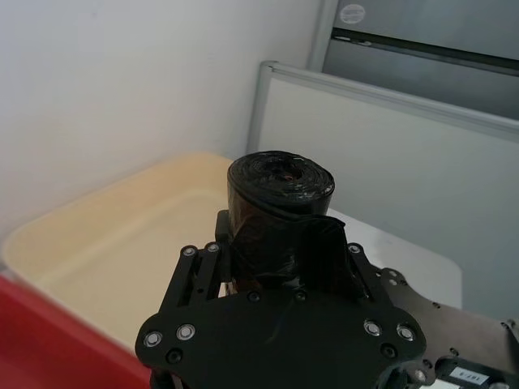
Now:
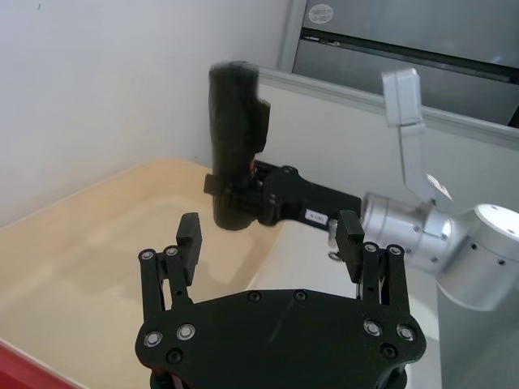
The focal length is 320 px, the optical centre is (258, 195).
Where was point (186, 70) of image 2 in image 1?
[222, 70]
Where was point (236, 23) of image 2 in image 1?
[270, 25]
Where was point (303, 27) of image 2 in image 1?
[334, 27]
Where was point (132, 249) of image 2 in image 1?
[169, 235]
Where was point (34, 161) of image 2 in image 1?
[88, 152]
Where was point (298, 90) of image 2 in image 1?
[328, 89]
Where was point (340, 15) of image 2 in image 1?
[371, 15]
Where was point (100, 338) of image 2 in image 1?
[141, 311]
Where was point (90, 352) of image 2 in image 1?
[133, 322]
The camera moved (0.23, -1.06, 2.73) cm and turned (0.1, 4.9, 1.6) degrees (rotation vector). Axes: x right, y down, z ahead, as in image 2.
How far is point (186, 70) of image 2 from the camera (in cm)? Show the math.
Same point in image 1: (222, 70)
Lens distortion: small
Without the rotation = (222, 70) rotated by (-0.1, -4.9, -1.6) degrees = (190, 70)
Disparity in x = 190 - 186 = 4 px, too small to triangulate
Estimated depth ≈ 56.3 cm
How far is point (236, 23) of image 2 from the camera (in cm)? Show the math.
Same point in image 1: (270, 25)
Lens distortion: small
Without the rotation = (270, 25) rotated by (-0.1, -4.9, -1.6) degrees = (238, 26)
Disparity in y = 26 - 23 = 3 px, too small to triangulate
Estimated depth ≈ 63.1 cm
